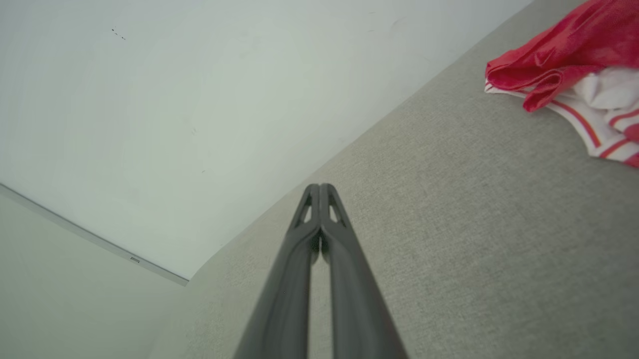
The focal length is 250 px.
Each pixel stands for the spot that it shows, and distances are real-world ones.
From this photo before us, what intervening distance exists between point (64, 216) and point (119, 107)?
0.620 meters

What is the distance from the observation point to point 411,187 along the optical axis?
25.3 centimetres

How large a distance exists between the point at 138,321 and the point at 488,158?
1.237 metres

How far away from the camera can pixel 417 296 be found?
181 millimetres

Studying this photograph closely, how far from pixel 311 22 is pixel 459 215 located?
50.2 centimetres

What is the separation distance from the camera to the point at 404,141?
319 millimetres

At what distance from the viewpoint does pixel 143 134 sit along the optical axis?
2.290 feet

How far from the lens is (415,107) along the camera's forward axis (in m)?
0.362

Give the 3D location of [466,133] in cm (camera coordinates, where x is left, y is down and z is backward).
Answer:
(-15.1, -4.3, -24.6)

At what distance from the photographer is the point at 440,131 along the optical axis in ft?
0.907

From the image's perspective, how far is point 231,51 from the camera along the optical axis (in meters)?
0.563

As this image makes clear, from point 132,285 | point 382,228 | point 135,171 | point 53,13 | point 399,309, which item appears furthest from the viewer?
point 132,285

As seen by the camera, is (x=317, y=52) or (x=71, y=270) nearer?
(x=317, y=52)

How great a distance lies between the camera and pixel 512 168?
18.8 centimetres

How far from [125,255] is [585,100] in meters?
1.368

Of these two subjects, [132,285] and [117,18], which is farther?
[132,285]

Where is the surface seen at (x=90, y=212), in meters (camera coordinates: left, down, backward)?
(0.863, 0.143, -0.894)
